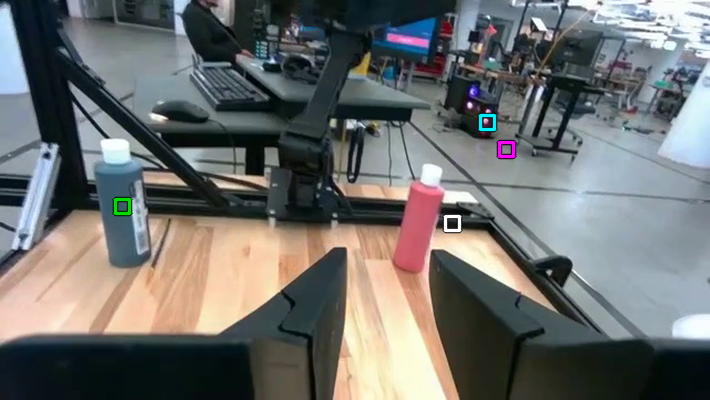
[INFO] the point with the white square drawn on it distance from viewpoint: 2.3 ft.
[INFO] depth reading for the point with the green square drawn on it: 1.4 ft.
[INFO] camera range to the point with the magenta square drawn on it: 15.6 ft.
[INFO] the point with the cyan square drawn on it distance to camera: 16.1 ft.
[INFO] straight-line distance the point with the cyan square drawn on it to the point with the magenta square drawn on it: 1.5 ft.
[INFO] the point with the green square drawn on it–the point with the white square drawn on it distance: 1.8 ft.
